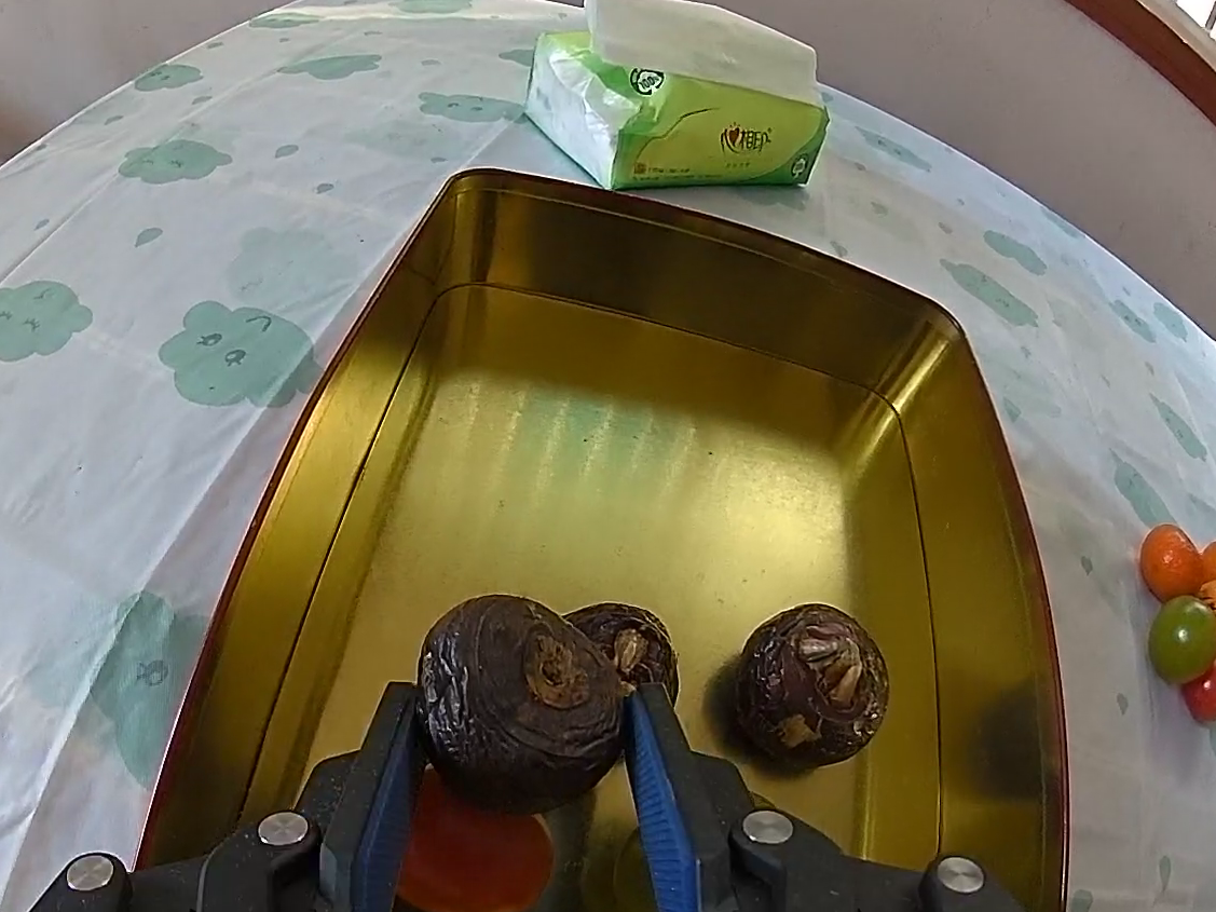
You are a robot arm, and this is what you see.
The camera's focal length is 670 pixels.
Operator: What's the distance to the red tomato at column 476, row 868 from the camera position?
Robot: Roughly 11.5 cm.
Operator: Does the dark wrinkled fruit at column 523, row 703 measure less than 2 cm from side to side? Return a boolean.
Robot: False
